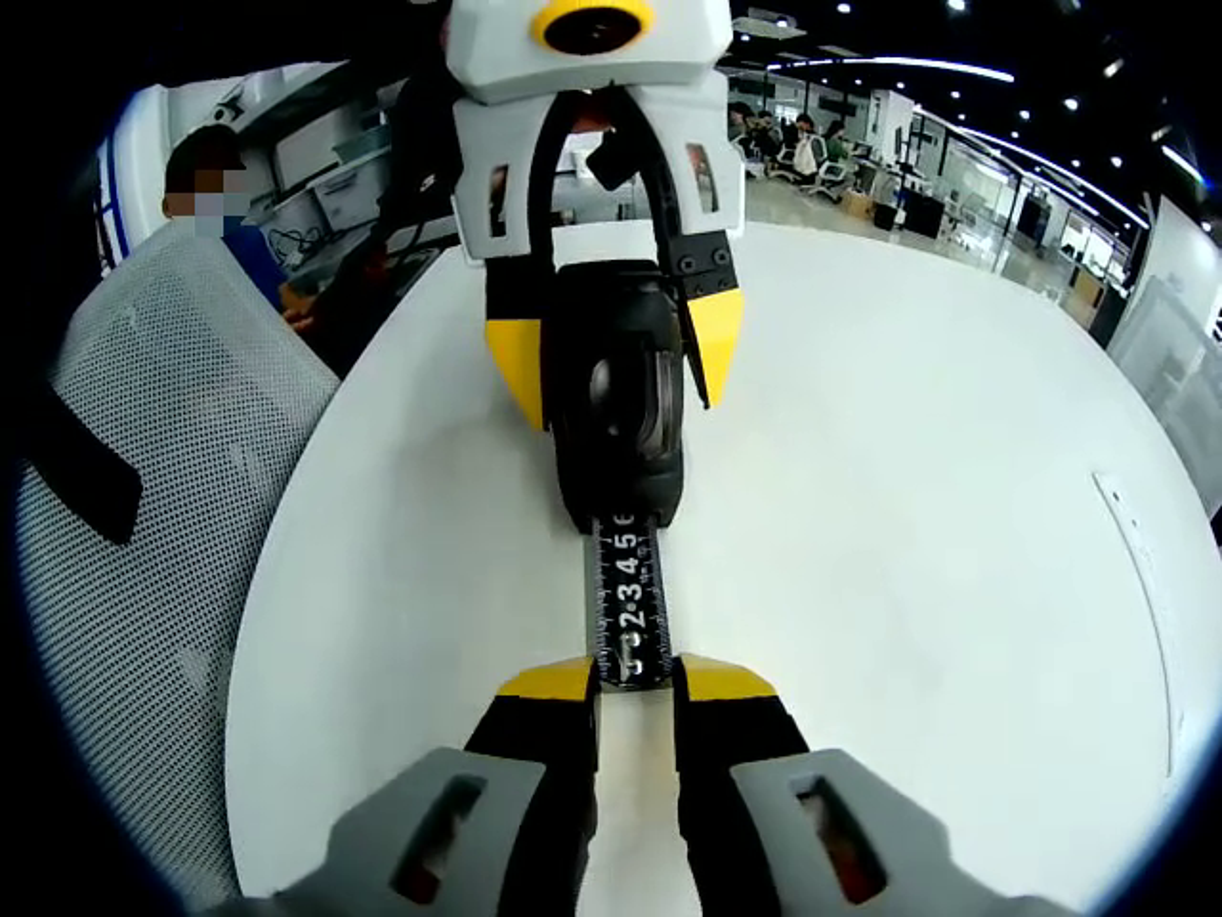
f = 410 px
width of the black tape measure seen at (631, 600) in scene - 2.2 cm
